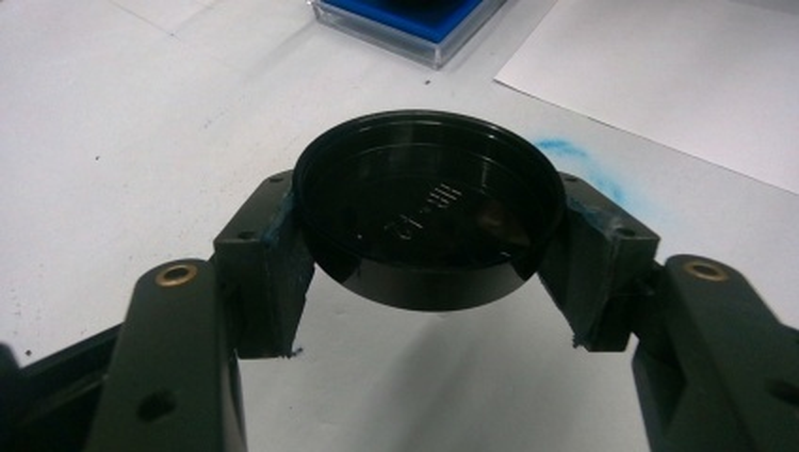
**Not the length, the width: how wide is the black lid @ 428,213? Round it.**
Width-wise, the black lid @ 428,213 comes in at 0.06 meters.

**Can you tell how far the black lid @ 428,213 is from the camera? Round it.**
The black lid @ 428,213 appears at a camera distance of 0.10 meters.

